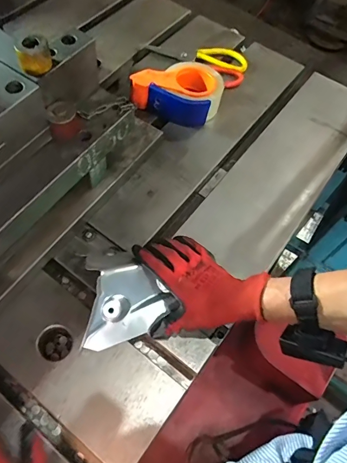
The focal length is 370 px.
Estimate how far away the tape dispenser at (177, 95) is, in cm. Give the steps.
Edges: (131, 94), (222, 94)
Actual size ≈ 17.3 cm
Apparent size = 222 - 131 = 91 px
Depth = focal length · actual size / apparent size = 370 · 17.3 / 91 = 70.3 cm
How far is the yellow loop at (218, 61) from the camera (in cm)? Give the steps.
Edges: (196, 50), (248, 63)
Actual size ≈ 11.2 cm
Apparent size = √((248 - 196)² + (63 - 50)²) = 54 px
Depth = focal length · actual size / apparent size = 370 · 11.2 / 54 = 76.7 cm
